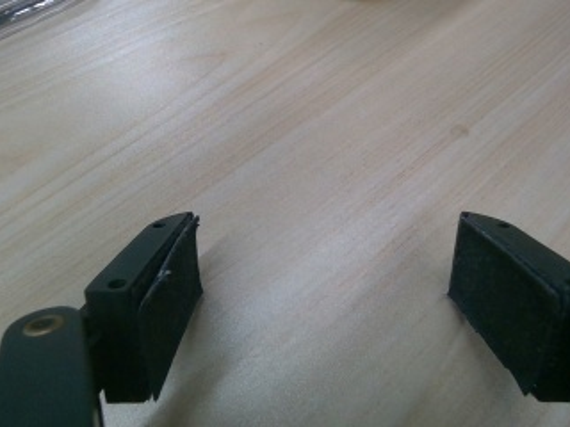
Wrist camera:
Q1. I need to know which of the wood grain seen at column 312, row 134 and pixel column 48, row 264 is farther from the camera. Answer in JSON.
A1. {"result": "wood grain seen at column 312, row 134"}

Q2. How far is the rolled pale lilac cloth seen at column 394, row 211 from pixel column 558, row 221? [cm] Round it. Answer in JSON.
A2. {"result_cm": null}

